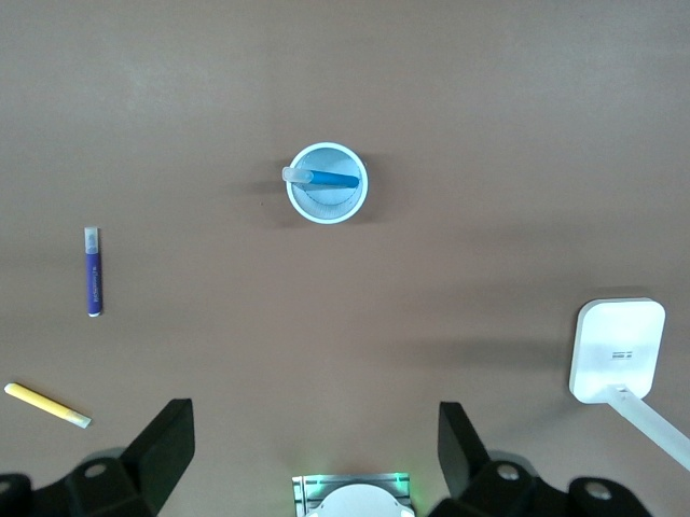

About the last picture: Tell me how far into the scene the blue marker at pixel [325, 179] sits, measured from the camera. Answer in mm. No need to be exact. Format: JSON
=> {"estimate_mm": 491}
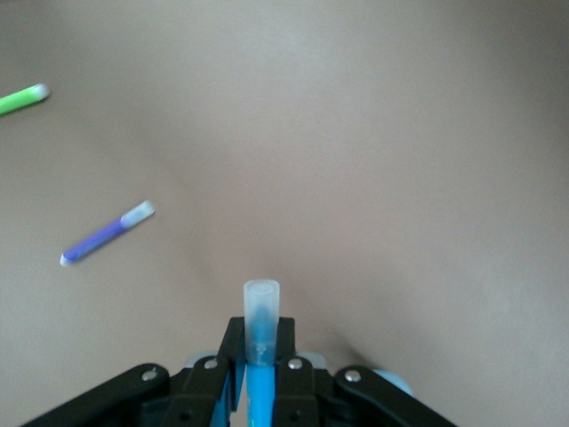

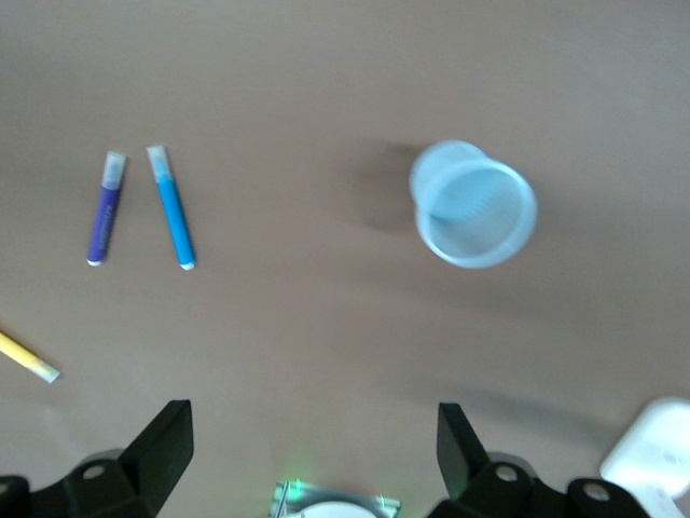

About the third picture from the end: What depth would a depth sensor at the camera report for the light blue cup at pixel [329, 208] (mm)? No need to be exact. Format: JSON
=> {"estimate_mm": 546}
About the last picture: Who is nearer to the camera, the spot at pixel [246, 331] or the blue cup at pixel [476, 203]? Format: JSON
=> {"estimate": "blue cup at pixel [476, 203]"}
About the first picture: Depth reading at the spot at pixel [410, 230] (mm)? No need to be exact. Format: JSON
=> {"estimate_mm": 576}
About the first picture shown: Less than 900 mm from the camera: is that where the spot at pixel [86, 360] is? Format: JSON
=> {"estimate": true}
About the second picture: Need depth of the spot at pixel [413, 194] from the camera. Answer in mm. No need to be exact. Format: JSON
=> {"estimate_mm": 348}
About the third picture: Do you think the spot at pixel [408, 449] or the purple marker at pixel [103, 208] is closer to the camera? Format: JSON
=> {"estimate": "purple marker at pixel [103, 208]"}
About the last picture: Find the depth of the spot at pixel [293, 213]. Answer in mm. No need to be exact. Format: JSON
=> {"estimate_mm": 441}
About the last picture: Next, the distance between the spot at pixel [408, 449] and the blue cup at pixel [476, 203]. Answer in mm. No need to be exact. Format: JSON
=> {"estimate_mm": 370}
